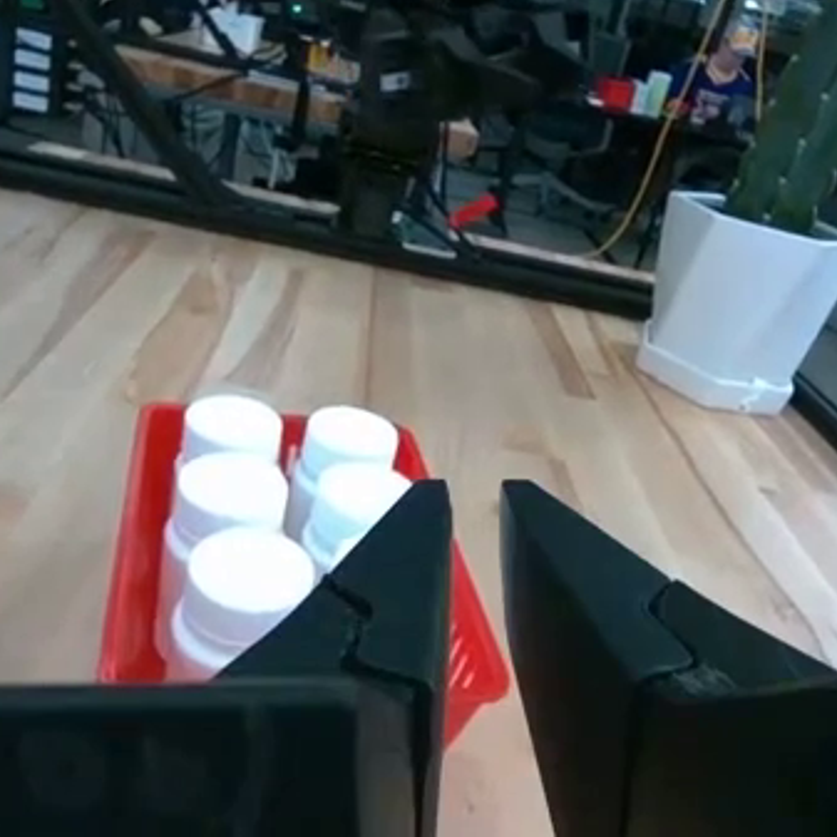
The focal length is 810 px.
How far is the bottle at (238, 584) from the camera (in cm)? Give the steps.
Actual size ≈ 4.5 cm
Endpoints: (169, 653), (284, 539)
Apparent size = √((284 - 169)² + (653 - 539)²) = 162 px
Distance = focal length · actual size / apparent size = 810 · 4.5 / 162 = 22.5 cm
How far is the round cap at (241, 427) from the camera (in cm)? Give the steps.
Actual size ≈ 3.6 cm
Endpoints: (185, 426), (282, 429)
Apparent size = √((282 - 185)² + (429 - 426)²) = 97 px
Distance = focal length · actual size / apparent size = 810 · 3.6 / 97 = 30.1 cm
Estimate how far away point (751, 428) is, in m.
0.61
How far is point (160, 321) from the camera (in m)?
0.54
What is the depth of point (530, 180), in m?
3.62
